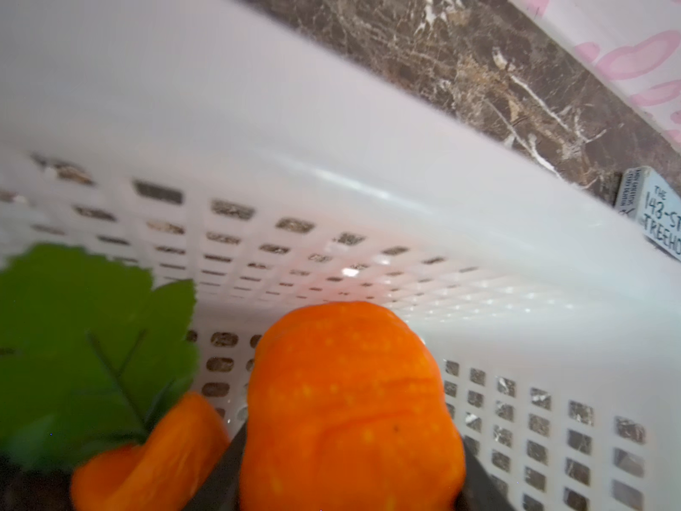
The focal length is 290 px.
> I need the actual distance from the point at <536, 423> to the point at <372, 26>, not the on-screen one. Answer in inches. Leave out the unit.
8.2
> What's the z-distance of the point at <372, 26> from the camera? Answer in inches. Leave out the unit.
6.5
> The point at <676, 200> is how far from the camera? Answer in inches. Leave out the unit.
11.1
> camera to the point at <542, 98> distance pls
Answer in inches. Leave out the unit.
9.2
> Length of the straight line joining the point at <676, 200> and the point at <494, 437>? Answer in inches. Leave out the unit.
13.2
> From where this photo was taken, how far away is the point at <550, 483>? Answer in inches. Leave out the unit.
4.5
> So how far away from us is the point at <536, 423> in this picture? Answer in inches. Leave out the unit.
4.8
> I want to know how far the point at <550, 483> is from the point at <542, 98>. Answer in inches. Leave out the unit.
10.0
